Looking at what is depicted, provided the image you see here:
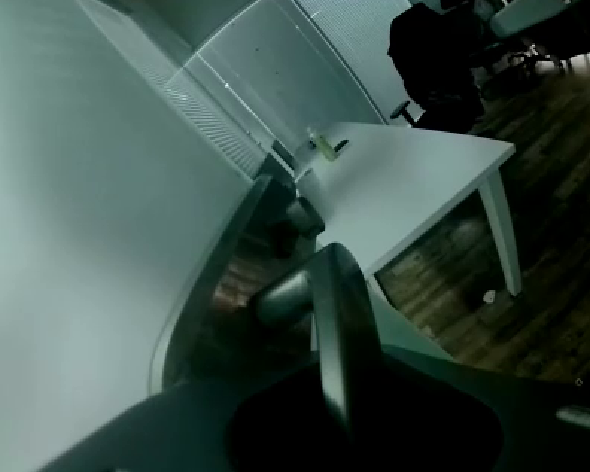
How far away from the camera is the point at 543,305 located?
0.52m

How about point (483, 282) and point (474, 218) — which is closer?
point (483, 282)

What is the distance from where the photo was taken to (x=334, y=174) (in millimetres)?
971

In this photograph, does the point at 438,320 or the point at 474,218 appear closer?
the point at 438,320

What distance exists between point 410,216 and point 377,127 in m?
0.78

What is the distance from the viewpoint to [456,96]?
1.09 meters

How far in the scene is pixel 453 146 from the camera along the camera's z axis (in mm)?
468

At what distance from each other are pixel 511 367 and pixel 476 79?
8.903 feet

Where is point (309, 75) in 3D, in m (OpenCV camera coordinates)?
(0.068, -1.717, 2.127)

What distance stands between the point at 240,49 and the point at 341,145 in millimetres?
1820

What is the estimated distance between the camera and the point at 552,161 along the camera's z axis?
0.73m

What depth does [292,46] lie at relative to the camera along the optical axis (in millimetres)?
1980

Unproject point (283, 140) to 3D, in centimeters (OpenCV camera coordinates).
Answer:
(-15.4, -105.7, 244.3)

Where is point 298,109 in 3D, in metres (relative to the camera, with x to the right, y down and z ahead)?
(-0.011, -1.374, 2.293)

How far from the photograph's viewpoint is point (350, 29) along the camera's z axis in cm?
187.3

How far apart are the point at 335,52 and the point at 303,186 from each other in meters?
1.92

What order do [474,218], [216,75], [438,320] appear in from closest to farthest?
[438,320] → [474,218] → [216,75]

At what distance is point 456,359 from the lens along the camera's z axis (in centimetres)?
70.5

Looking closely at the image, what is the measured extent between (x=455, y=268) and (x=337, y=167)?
31.60 inches

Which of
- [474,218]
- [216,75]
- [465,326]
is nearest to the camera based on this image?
[465,326]

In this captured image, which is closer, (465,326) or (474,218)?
(465,326)

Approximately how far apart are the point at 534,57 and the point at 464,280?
109.35 inches

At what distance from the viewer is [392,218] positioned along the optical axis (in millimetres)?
490
